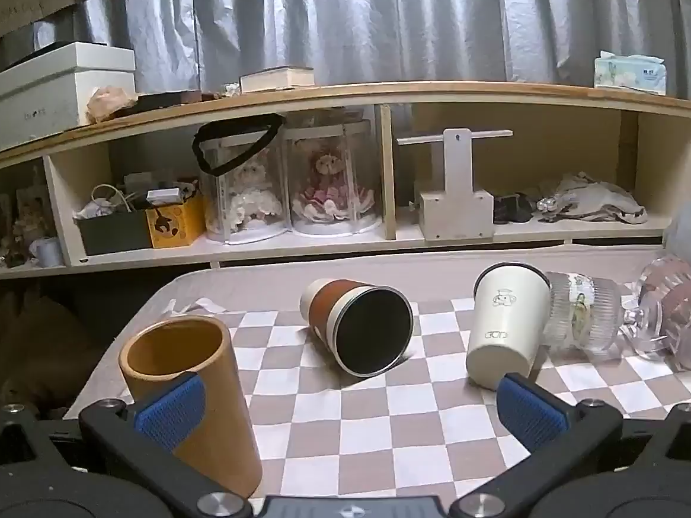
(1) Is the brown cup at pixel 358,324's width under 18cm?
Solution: Yes
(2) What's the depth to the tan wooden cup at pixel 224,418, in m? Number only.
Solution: 0.249
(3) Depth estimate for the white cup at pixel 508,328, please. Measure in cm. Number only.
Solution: 35.4
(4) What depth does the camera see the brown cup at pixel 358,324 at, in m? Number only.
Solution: 0.398
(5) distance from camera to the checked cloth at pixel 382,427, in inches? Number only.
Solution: 13.4
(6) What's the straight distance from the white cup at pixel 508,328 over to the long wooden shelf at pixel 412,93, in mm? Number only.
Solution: 503
